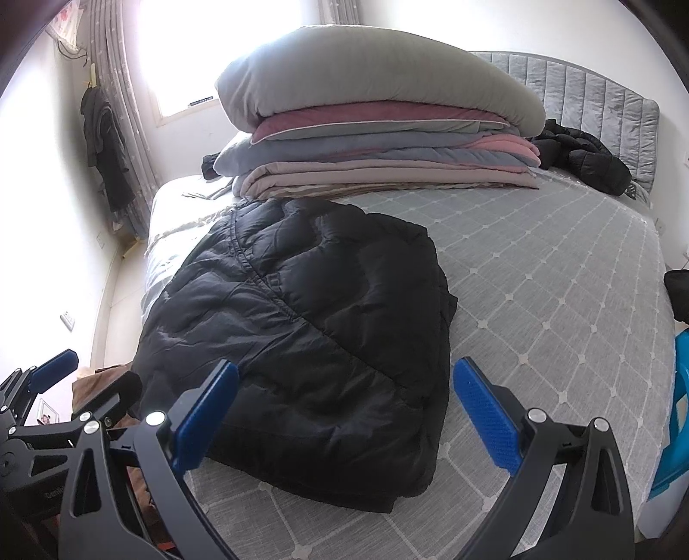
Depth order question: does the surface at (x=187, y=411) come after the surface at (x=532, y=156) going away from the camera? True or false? False
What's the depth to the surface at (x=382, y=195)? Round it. Along the camera's viewing axis, the surface at (x=382, y=195) is 56 centimetres out.
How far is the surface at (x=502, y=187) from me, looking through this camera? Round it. Measured from the camera, the surface at (x=502, y=187) is 58 centimetres away.
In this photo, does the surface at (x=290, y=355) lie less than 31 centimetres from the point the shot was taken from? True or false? True
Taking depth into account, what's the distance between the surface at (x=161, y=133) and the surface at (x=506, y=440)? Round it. The distance from the surface at (x=161, y=133) to the surface at (x=506, y=440) is 237 centimetres.
